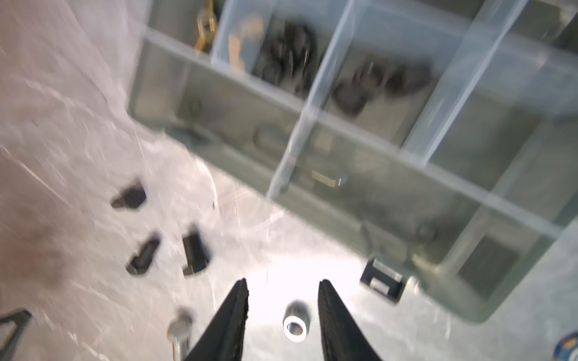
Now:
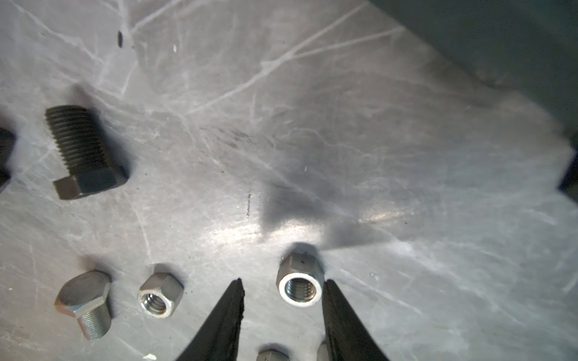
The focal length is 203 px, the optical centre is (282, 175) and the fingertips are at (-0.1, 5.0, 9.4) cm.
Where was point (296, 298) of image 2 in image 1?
[294, 334]
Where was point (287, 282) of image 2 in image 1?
[288, 324]
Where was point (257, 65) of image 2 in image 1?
[268, 216]
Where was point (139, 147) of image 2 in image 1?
[216, 249]
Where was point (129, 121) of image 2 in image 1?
[213, 237]
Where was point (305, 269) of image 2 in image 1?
[300, 316]
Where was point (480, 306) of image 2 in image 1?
[403, 346]
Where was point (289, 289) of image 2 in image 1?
[290, 329]
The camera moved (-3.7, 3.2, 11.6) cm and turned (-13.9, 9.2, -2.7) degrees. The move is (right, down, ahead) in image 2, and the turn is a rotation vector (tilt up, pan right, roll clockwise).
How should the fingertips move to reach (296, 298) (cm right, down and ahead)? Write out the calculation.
Same point in image 1: (294, 334)
Lens distortion: small
Corrected for the turn = (294, 334) rotated by (13.9, -9.2, 2.7) degrees = (256, 266)
Parallax in x = 256 - 296 = -40 px
Pixels from centre = 256 - 282 = -26 px
Depth = (focal length * move right - pixels from centre * move ahead) / parallax = (203 * (-3.7) - (-26) * 11.6) / (-40) = (-751.1 - (-301.6)) / (-40) = -449.5 / (-40) = 11.2 cm
Right of the camera ≈ 0.8 cm
Down from the camera ≈ 6.4 cm
Offset = (right, down, depth) - fingertips = (0.8, 6.4, 11.2) - (-0.1, 5.0, 9.4) = (0.9, 1.4, 1.8) cm
Would the fingertips close on that exact spot? no
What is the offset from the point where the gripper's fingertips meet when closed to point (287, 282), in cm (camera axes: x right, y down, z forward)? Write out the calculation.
Same point in image 1: (288, 324)
Lens distortion: small
Corrected for the turn = (288, 324) rotated by (13.9, -9.2, 2.7) degrees = (251, 259)
Parallax in x = 251 - 287 = -36 px
Pixels from centre = 251 - 282 = -31 px
Depth = (focal length * move right - pixels from centre * move ahead) / parallax = (203 * (-3.7) - (-31) * 11.6) / (-36) = (-751.1 - (-359.6)) / (-36) = -391.5 / (-36) = 10.9 cm
Right of the camera ≈ 0.2 cm
Down from the camera ≈ 5.4 cm
Offset = (right, down, depth) - fingertips = (0.2, 5.4, 10.9) - (-0.1, 5.0, 9.4) = (0.3, 0.4, 1.5) cm
Would the fingertips close on that exact spot? maybe
